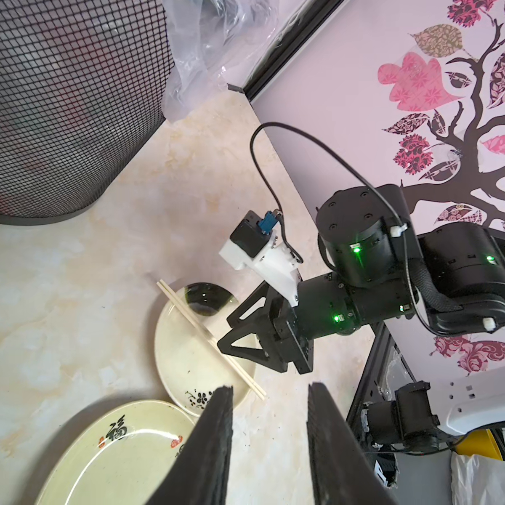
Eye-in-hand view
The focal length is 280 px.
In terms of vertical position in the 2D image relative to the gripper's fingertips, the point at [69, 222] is further up.
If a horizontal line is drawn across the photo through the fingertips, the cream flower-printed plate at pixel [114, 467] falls below it.
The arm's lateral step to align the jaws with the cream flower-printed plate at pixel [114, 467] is 134 millimeters left.
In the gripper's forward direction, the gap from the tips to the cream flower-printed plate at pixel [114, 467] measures 75 millimeters.
